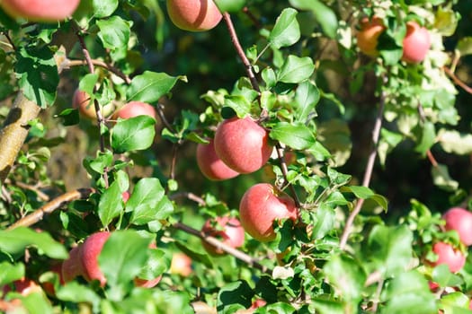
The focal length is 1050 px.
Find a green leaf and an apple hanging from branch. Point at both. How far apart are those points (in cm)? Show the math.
Green leaf: pixel (123, 259), depth ≈ 103.9 cm
Apple hanging from branch: pixel (265, 210), depth ≈ 136.7 cm
Difference in the image plane ≈ 15.3 cm
Depth difference = 136.7 - 103.9 = 32.8 cm
Straight-line distance = sqrt(difference in the image plane^2 + depth difference^2) = sqrt(15.3^2 + 32.8^2) = 36.2 cm
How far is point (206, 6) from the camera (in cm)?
134.6
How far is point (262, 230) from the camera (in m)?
1.378
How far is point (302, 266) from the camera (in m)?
1.325
